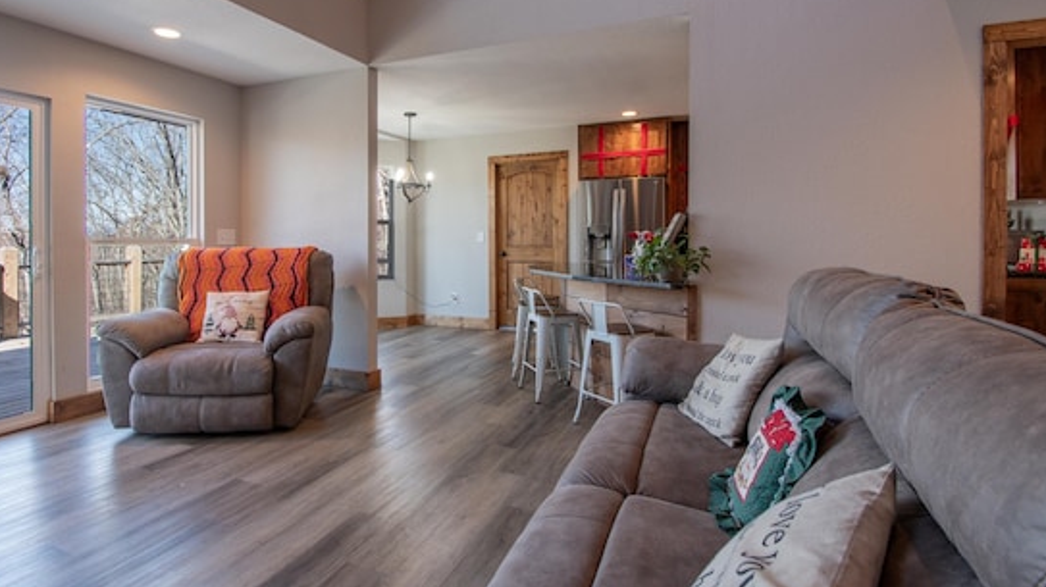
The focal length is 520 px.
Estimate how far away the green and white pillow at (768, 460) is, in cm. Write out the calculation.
Edges: (812, 406), (719, 528)
True span ≈ 38.0 cm
Span in the image = sqrt((812 - 719)^2 + (528 - 406)^2) = 153 px
Distance from the camera = focal length * true span / span in the image = 520 * 38.0 / 153 = 129.2 cm
